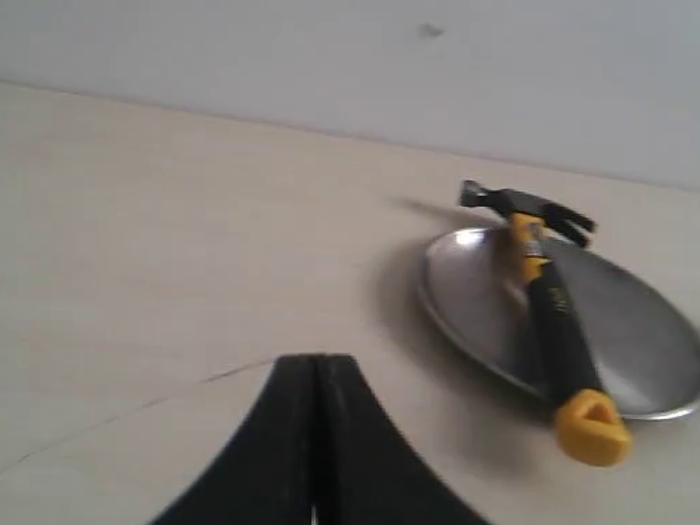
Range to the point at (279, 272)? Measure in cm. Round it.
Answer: Around 48 cm.
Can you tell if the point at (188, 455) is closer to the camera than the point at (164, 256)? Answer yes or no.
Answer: Yes.
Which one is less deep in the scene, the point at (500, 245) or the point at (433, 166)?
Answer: The point at (500, 245).
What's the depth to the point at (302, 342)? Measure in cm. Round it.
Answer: Around 43 cm.
